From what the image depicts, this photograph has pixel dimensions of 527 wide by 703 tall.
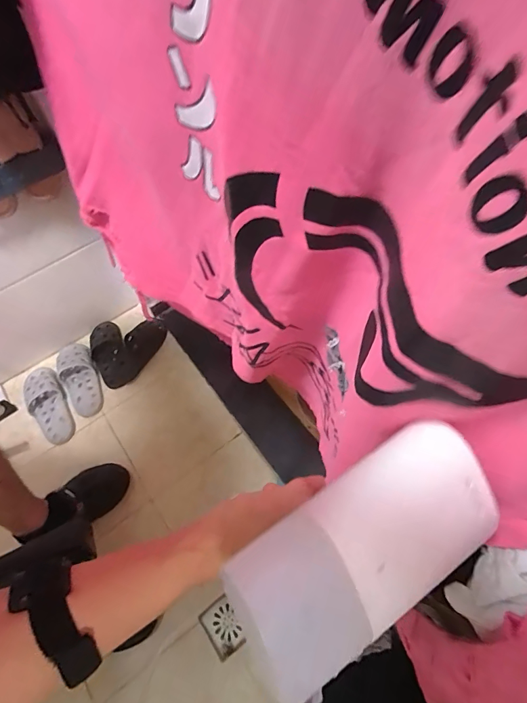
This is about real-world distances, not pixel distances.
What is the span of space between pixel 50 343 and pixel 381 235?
1.276m

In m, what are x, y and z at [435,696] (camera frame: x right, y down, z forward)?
(0.239, 0.480, 0.538)

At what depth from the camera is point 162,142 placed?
1.052 ft

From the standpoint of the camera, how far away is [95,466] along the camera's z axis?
106.8 centimetres

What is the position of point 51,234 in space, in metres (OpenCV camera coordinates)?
(-0.539, -0.297, 0.985)

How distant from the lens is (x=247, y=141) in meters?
0.234

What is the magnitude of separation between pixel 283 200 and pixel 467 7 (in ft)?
0.457

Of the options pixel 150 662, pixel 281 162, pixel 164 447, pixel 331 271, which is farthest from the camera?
pixel 164 447

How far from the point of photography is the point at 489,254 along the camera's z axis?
139 millimetres

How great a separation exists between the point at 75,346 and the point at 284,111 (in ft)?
4.152

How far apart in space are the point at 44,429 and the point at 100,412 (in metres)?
0.168

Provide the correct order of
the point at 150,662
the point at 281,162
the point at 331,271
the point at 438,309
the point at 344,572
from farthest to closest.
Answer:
the point at 150,662
the point at 331,271
the point at 281,162
the point at 344,572
the point at 438,309

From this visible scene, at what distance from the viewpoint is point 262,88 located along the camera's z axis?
19.6 centimetres

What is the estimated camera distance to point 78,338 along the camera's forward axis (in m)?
1.291

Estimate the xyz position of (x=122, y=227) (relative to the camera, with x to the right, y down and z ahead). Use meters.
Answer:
(-0.178, -0.156, 0.489)

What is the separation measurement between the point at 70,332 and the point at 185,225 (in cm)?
103.2

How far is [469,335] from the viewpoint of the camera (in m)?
0.169

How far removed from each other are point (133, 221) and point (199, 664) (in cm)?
92.5

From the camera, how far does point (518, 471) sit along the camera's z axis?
0.246m

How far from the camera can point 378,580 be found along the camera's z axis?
8.25 inches

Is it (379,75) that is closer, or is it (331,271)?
(379,75)

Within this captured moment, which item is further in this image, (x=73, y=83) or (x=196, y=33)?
(x=73, y=83)

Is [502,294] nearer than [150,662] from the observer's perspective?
Yes
